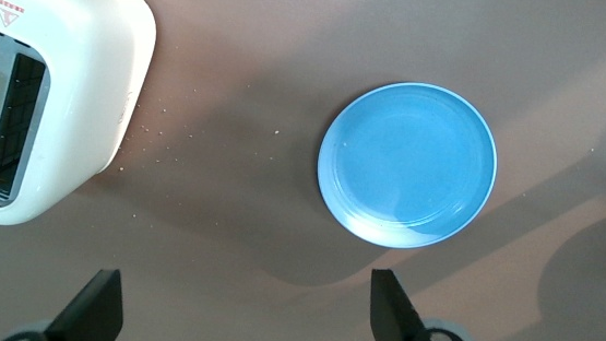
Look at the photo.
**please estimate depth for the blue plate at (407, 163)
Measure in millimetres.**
about 498 millimeters

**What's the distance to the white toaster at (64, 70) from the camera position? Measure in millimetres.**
about 329 millimeters

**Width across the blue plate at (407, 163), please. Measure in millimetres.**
about 201 millimeters

